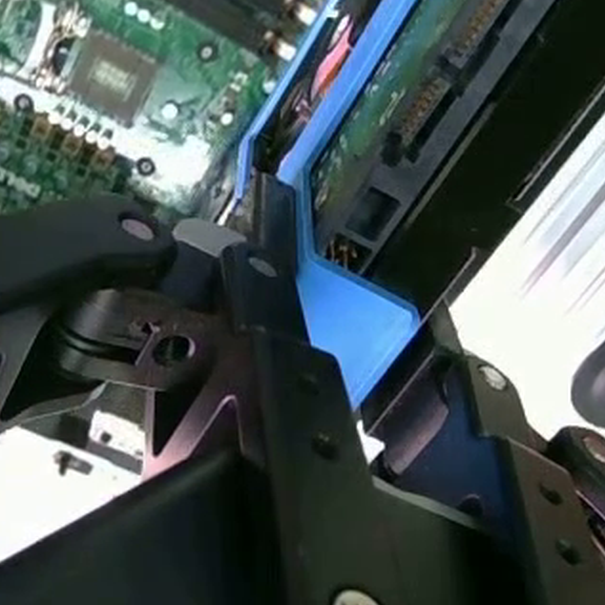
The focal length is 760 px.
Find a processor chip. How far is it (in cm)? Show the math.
Position in the image: (113, 77)
Edge pixels: (78, 60), (146, 96)
Apparent size = sqrt((146 - 78)^2 + (96 - 60)^2) = 77 px
True size ≈ 4.0 cm
Depth = focal length * true size / apparent size = 760 * 4.0 / 77 = 39.5 cm
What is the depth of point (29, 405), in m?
0.098
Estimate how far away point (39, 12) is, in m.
0.392
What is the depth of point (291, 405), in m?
0.085
